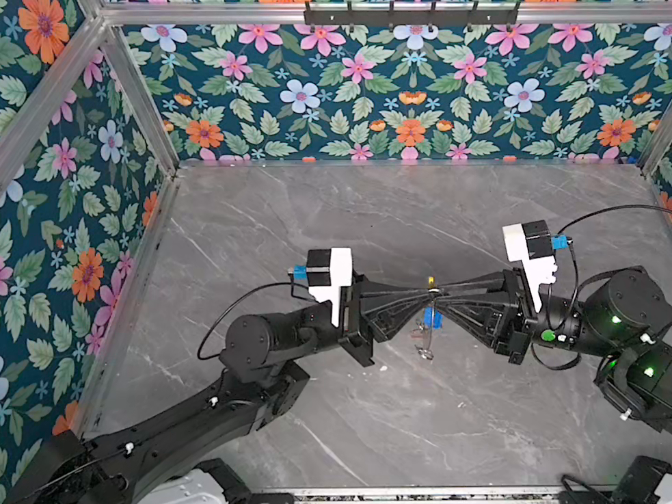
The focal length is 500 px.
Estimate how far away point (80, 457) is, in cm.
44.3
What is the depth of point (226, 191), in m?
1.19
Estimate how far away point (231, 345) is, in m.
0.54
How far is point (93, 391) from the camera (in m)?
0.93
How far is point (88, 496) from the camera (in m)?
0.41
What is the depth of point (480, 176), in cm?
121.1
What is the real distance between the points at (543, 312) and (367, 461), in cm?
44.8
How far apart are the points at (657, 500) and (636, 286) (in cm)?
33.4
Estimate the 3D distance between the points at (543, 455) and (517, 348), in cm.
40.8
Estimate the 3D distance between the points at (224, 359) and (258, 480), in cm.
37.6
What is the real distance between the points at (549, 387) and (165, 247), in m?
0.83
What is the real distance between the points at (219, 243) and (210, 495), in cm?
56.6
